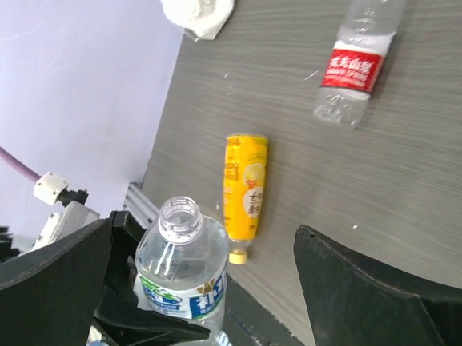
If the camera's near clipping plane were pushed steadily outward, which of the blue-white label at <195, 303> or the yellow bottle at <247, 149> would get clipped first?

The blue-white label.

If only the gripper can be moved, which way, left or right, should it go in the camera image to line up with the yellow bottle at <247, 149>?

Right.

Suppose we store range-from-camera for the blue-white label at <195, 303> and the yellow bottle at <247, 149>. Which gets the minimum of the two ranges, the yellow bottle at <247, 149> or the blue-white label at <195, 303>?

The blue-white label.

